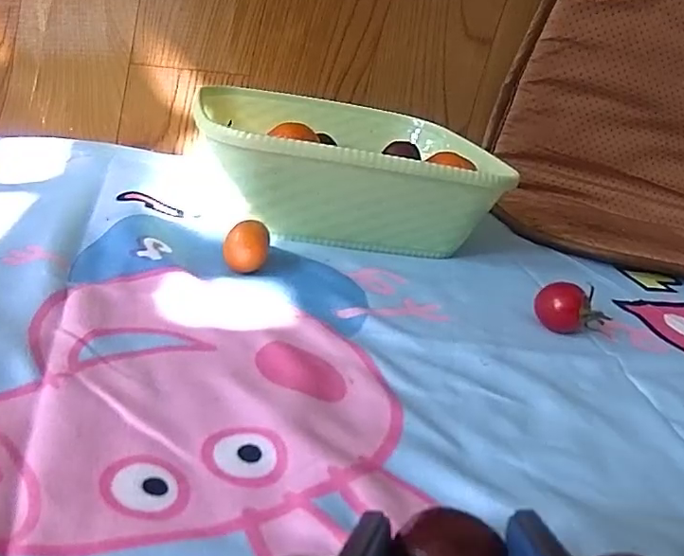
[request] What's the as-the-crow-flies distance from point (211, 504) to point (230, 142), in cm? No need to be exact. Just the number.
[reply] 19
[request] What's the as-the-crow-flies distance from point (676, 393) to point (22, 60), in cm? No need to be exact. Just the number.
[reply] 47
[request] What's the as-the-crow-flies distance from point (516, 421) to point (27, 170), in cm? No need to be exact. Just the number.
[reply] 30
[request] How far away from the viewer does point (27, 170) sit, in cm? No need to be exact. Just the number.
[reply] 38
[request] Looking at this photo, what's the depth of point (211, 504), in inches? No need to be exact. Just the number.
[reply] 7
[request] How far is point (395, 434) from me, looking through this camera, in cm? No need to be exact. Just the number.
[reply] 22
